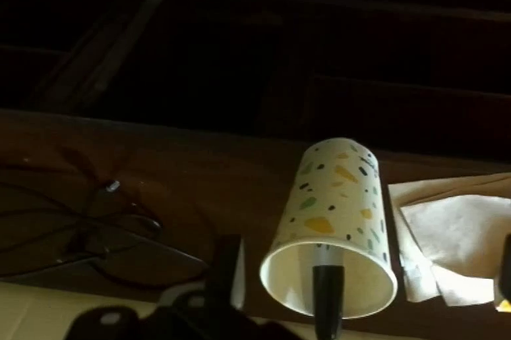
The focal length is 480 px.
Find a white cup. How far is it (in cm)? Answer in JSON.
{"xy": [334, 203], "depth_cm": 30.5}
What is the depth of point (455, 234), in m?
0.411
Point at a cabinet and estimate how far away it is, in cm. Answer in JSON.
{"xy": [231, 179], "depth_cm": 42.0}
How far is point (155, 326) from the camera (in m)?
0.113
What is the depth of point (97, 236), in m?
0.498
